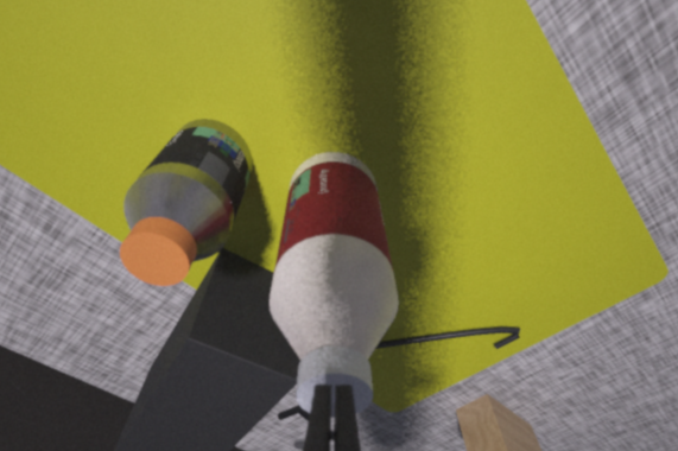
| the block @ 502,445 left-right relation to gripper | Right. |
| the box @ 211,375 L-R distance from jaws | Left by 8.2 centimeters. |
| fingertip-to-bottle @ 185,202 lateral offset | Left by 7.1 centimeters. |
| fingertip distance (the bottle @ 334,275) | 5.8 centimeters. |
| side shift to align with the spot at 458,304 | Right by 10.8 centimeters. |
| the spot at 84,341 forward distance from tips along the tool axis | 17.9 centimeters. |
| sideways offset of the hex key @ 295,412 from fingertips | Left by 4.8 centimeters. |
